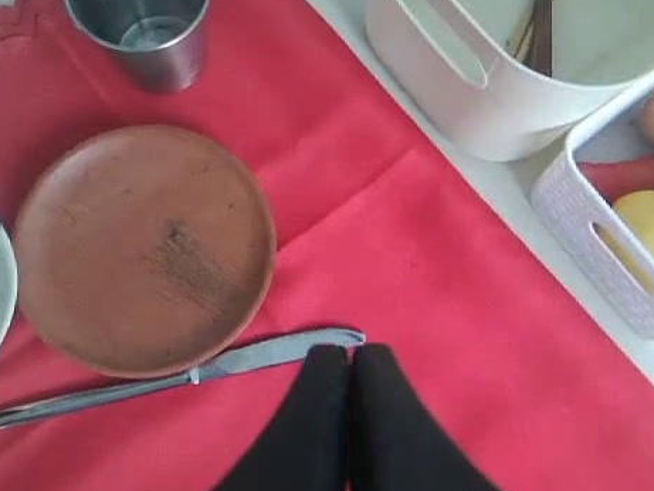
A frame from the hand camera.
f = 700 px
Input: What distance is the surface at (356,196) from the camera at? [mm]
Output: 434 mm
Input: How far away does the surface at (80,44) sit from the point where this was shot? [mm]
Output: 452 mm
Input: Guess how far the surface at (30,7) is from the lens. [mm]
Output: 456 mm
Input: Estimate the camera's range to the surface at (117,287). [mm]
Output: 416 mm
Input: How far does the surface at (82,196) lie from the point of view of this shot? [mm]
Output: 425 mm
Input: Between the surface at (20,117) and the surface at (82,196), how far is it? [mm]
Output: 70 mm
